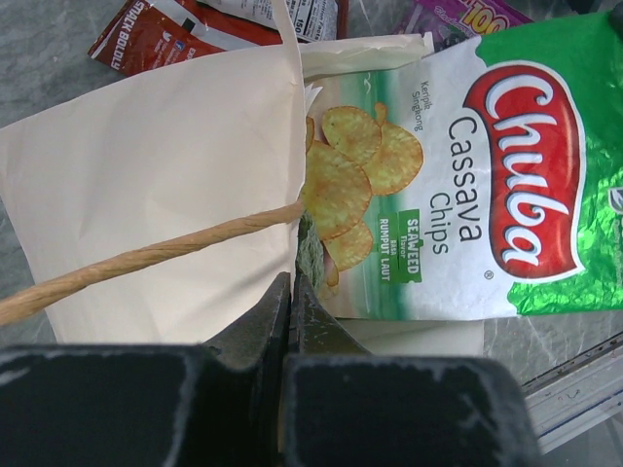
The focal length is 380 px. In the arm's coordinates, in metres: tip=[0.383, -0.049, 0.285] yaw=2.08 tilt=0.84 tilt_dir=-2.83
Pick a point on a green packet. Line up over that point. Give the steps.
Green packet: pixel (463, 189)
Going straight down, the gripper lands at: (262, 241)
Gap right in the image ~ 0.118 m
Gap up in the image ~ 0.045 m
Image right, in the arm's axes = (cos(yaw), sin(yaw)) = (cos(2.08), sin(2.08)) = (-0.487, 0.873)
Image up, in the arm's axes = (-sin(yaw), cos(yaw)) = (-0.873, -0.487)
Move = gap right * image right + gap up * image up = 0.118 * (-0.487, 0.873) + 0.045 * (-0.873, -0.487) = (-0.097, 0.081) m
New position = tip + move = (0.383, -0.049) + (-0.097, 0.081) = (0.286, 0.032) m
Distance to move = sqrt((-0.097)**2 + 0.081**2) = 0.126 m
Lined up before the move (within 0.02 m)? 0.126 >= 0.02, so no
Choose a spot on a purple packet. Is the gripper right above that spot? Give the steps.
Purple packet: pixel (453, 21)
Going straight down, the gripper lands at: (262, 241)
Gap right in the image ~ 0.192 m
Gap up in the image ~ 0.229 m
Image right, in the arm's axes = (cos(yaw), sin(yaw)) = (cos(2.08), sin(2.08)) = (-0.487, 0.873)
Image up, in the arm's axes = (-sin(yaw), cos(yaw)) = (-0.873, -0.487)
Move = gap right * image right + gap up * image up = 0.192 * (-0.487, 0.873) + 0.229 * (-0.873, -0.487) = (-0.293, 0.056) m
New position = tip + move = (0.383, -0.049) + (-0.293, 0.056) = (0.090, 0.007) m
Distance to move = sqrt((-0.293)**2 + 0.056**2) = 0.298 m
Lined up (within 0.02 m)? 0.298 >= 0.02, so no
